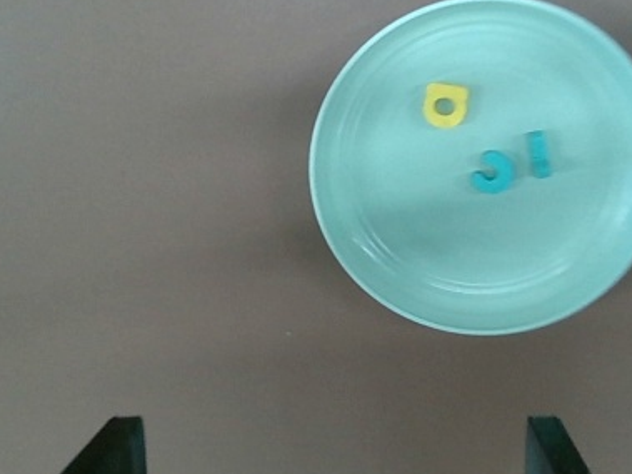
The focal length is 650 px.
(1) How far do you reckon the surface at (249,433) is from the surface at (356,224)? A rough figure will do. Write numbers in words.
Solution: eighteen centimetres
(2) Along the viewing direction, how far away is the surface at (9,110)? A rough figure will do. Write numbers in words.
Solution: forty-two centimetres
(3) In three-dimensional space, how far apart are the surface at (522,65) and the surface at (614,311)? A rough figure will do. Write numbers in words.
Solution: seventeen centimetres
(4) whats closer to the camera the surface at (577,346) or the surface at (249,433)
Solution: the surface at (577,346)
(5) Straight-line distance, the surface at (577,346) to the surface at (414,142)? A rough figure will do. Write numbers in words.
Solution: seventeen centimetres
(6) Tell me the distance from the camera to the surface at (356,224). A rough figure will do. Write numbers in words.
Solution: thirty-nine centimetres
